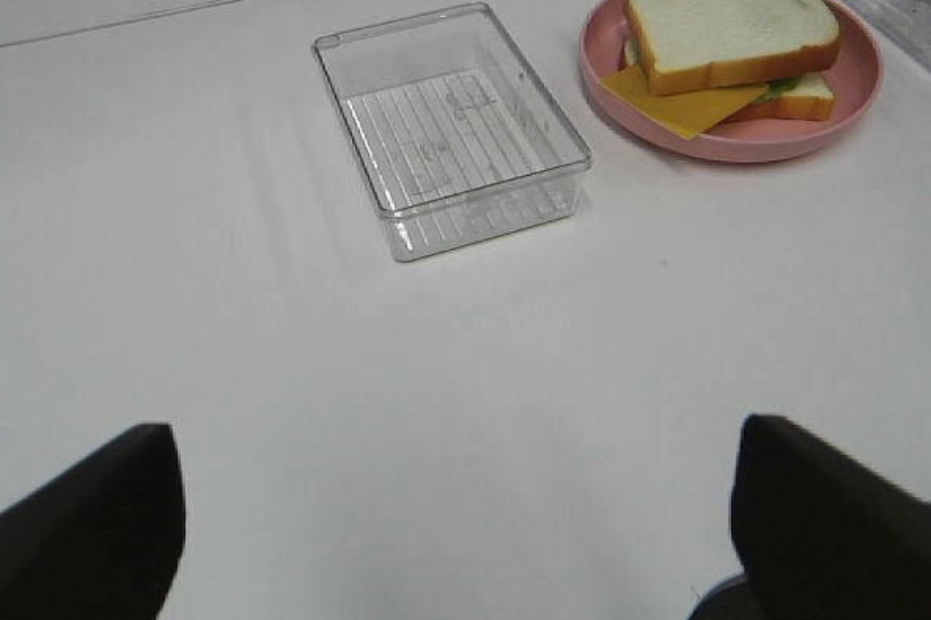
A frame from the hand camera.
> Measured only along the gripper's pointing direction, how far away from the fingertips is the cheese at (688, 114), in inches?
Approx. 16 in
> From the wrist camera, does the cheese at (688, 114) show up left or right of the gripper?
Right
